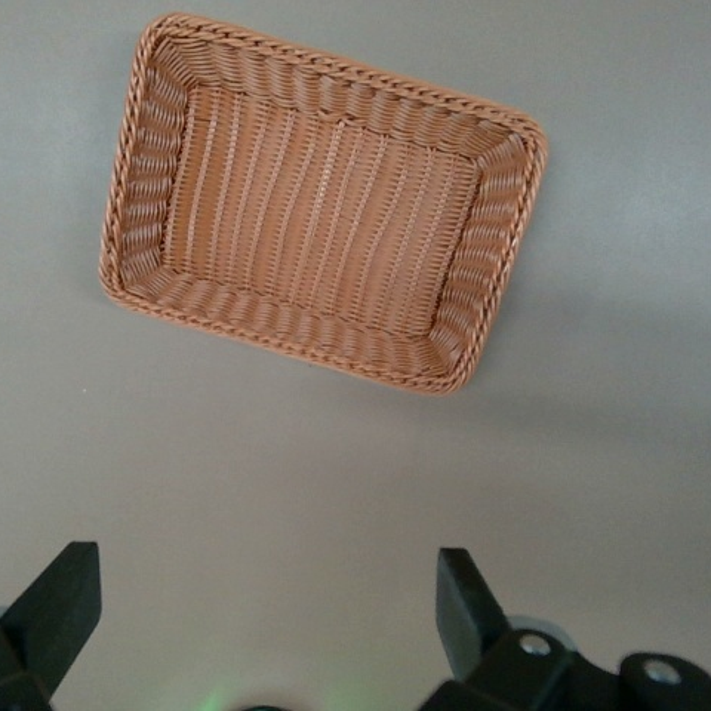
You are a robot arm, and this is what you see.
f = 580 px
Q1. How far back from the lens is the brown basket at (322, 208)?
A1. about 53.6 centimetres

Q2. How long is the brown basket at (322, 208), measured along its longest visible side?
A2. about 34.3 centimetres

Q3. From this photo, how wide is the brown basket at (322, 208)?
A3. about 24.3 centimetres

